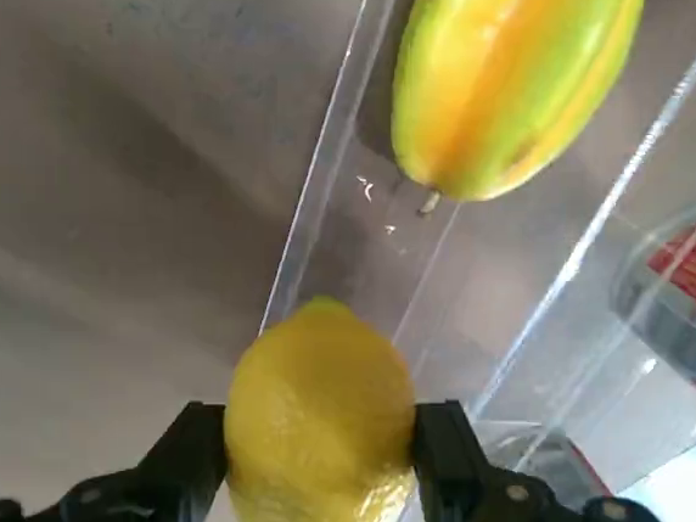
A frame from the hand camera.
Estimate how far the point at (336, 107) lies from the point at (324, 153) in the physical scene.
19 mm
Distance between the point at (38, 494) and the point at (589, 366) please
346 mm
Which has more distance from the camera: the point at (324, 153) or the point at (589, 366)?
the point at (589, 366)
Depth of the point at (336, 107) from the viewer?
184 mm
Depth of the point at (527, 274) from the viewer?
255 mm
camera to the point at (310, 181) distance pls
199 mm
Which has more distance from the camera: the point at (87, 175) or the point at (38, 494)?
the point at (38, 494)
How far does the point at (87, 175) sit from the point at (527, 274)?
214 mm
